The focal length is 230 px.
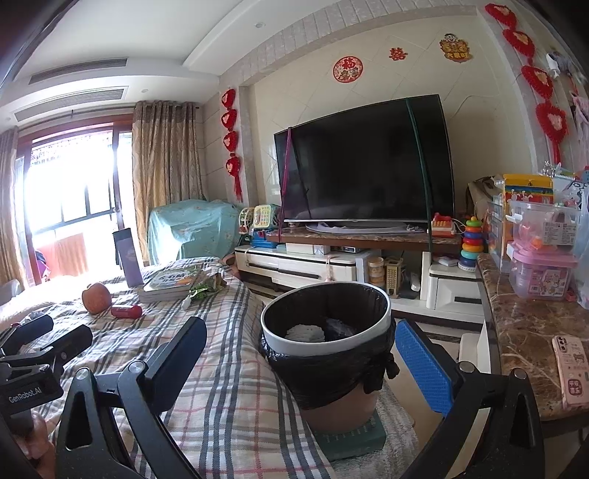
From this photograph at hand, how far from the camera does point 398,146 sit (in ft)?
3.42

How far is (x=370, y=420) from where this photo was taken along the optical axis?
0.33 meters

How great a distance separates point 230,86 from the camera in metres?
1.91

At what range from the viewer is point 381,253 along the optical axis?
1.34 meters

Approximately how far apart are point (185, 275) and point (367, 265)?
937 millimetres

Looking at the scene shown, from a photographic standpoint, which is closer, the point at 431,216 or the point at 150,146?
the point at 431,216

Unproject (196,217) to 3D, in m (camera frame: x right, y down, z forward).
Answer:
(-0.985, -0.343, 2.011)

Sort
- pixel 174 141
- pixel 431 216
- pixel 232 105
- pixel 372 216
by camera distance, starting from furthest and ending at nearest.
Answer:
pixel 174 141 → pixel 232 105 → pixel 372 216 → pixel 431 216

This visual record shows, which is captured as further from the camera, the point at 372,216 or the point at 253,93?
the point at 253,93

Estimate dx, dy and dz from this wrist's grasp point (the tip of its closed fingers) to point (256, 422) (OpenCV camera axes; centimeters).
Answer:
(-4.3, 13.0, 4.5)

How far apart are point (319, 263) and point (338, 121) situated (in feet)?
2.95

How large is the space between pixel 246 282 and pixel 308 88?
175.6cm

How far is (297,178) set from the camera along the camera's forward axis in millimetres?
1592

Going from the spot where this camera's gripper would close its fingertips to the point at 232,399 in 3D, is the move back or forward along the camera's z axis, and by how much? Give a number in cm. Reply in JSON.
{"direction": "forward", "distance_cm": 7.2}

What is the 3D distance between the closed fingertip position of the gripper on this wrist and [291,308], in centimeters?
29.1

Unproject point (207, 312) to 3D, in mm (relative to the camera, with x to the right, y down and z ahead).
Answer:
(-178, 115, 408)

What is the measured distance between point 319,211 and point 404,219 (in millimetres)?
605

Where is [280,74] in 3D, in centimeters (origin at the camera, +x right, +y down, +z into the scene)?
(-17.5, -166.2, 162.1)

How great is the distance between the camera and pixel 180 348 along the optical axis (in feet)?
0.27

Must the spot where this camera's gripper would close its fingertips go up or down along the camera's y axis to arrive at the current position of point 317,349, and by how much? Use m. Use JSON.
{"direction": "down", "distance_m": 0.076}

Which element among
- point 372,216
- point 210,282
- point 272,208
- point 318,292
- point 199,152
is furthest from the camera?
point 199,152

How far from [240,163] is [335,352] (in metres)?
2.17

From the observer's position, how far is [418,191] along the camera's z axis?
1051 mm

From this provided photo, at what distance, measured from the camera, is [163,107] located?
2.04 metres

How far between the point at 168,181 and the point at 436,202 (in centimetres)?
271.9

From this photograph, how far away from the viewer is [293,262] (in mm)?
1514

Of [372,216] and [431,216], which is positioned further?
[372,216]
